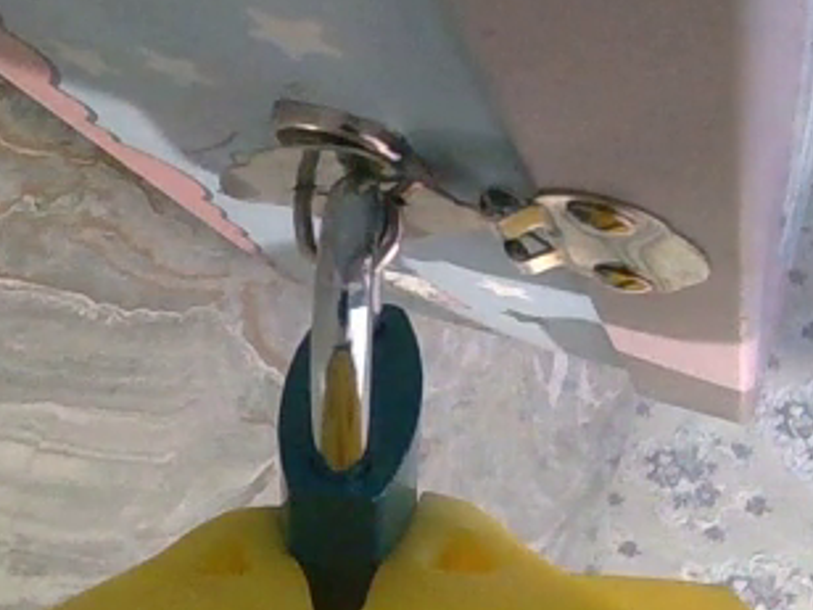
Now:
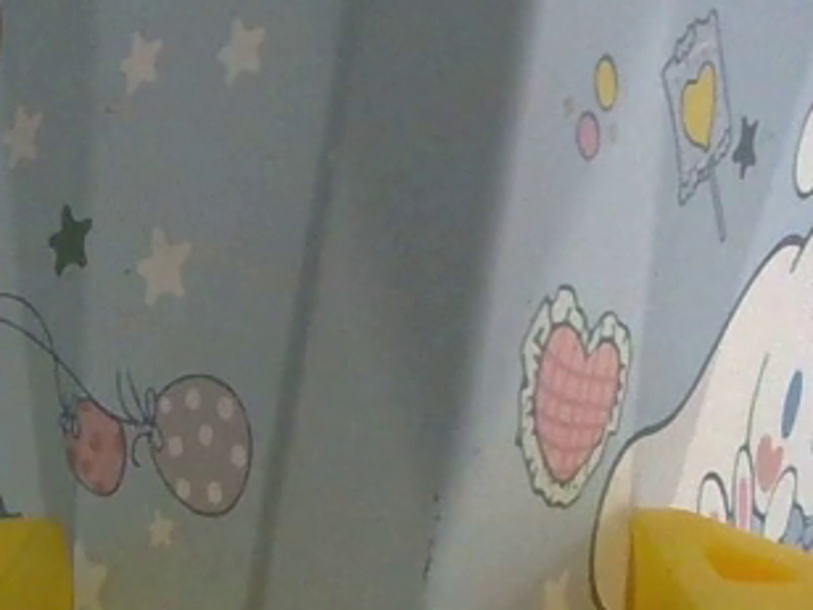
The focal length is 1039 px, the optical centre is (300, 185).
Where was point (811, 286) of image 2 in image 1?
out of view
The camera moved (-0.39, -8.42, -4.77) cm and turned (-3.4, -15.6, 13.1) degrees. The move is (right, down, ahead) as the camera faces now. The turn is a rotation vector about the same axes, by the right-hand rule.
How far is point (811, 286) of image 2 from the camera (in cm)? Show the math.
Same point in image 1: out of view, so can't triangulate
Depth by eye ≈ 11.4 cm
